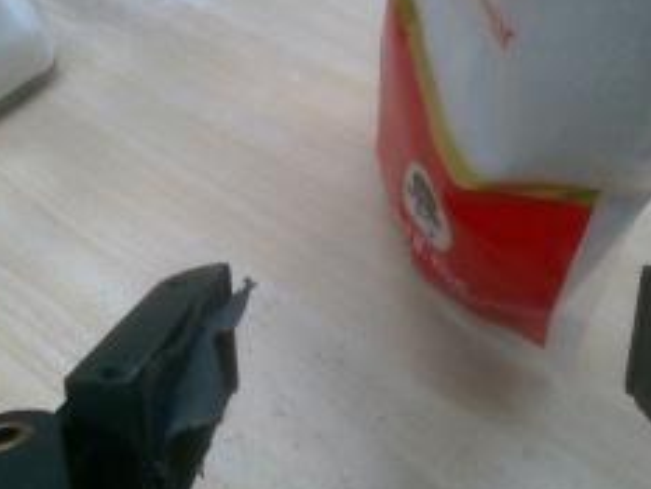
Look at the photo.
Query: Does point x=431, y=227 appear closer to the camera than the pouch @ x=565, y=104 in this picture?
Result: No.
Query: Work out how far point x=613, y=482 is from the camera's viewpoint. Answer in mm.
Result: 142 mm.
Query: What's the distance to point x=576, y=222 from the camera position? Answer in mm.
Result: 116 mm.
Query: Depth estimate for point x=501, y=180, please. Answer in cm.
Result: 11.7 cm.
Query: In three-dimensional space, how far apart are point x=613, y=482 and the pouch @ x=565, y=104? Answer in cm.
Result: 9.7 cm.
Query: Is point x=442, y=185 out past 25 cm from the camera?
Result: No.
